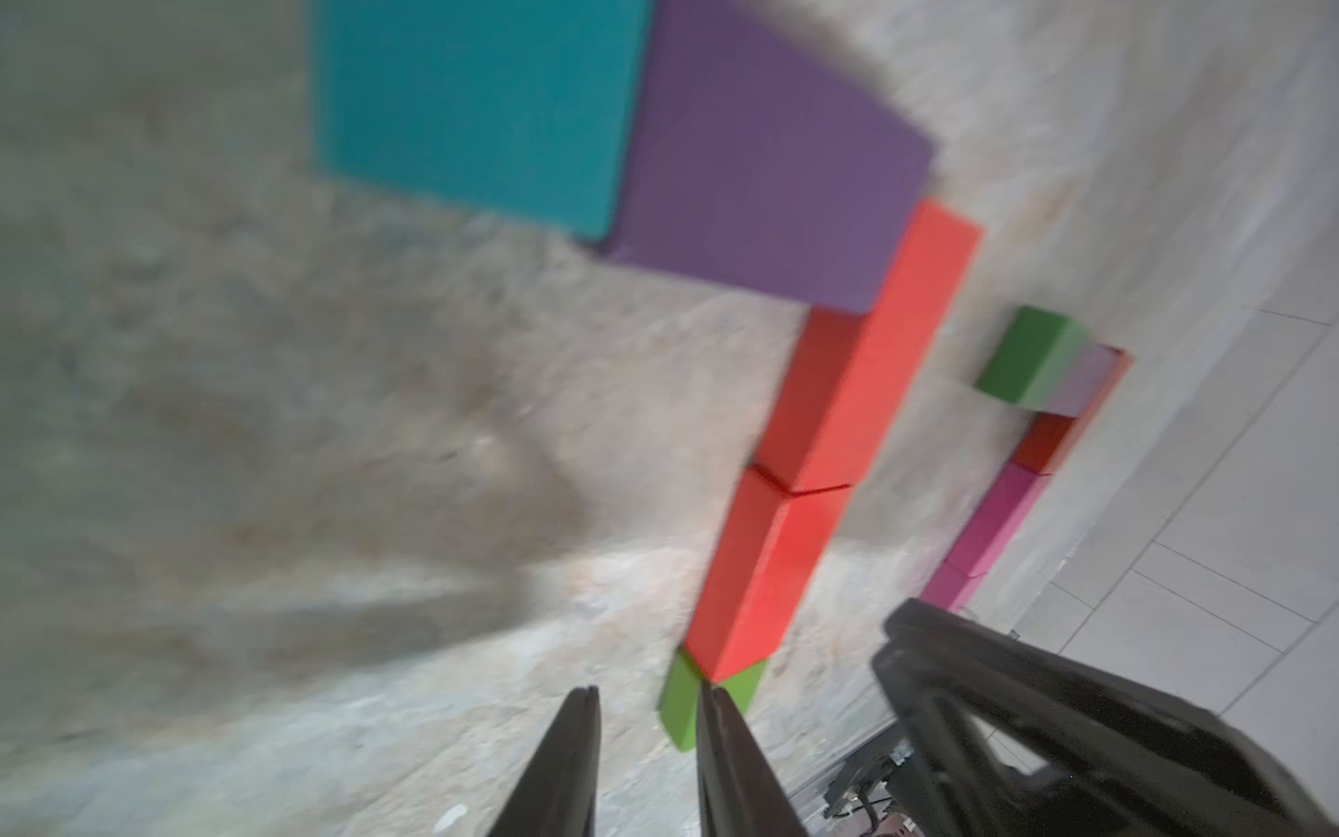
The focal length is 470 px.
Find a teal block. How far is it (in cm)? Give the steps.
Position in the image: (476, 100)
Endpoints: (314, 119), (631, 119)
Span in pixels = 631 - 314 = 317 px
Actual span: about 2.9 cm
Distance = focal length * actual span / span in pixels = 470 * 2.9 / 317 = 4.3 cm
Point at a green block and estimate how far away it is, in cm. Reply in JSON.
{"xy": [1043, 344], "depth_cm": 15.5}
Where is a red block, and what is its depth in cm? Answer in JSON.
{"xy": [778, 530], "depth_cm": 11.2}
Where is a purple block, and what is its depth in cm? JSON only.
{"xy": [774, 178], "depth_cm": 6.4}
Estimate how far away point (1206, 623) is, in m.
0.488
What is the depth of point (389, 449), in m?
0.067
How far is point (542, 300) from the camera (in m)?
0.069
